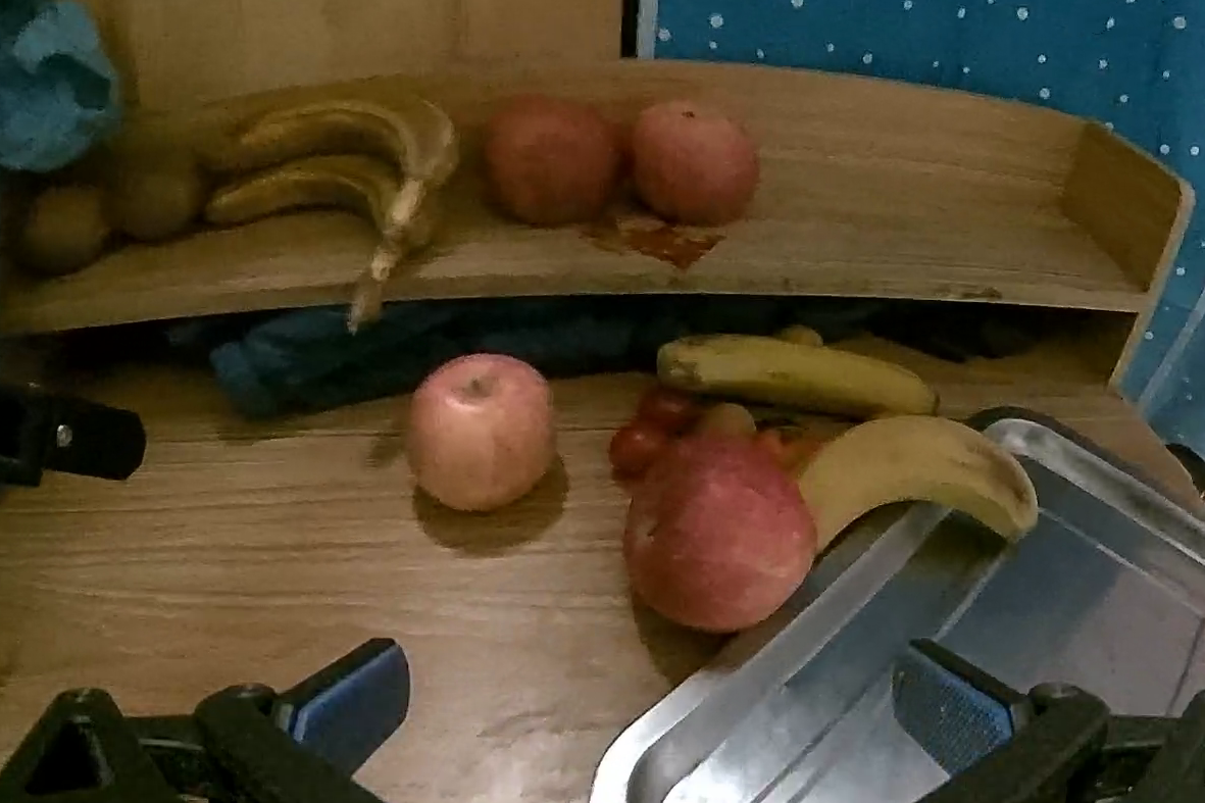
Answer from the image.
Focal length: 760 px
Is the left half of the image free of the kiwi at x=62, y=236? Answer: no
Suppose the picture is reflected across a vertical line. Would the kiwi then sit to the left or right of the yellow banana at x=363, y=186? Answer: right
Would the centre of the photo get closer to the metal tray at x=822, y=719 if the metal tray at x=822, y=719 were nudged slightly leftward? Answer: yes
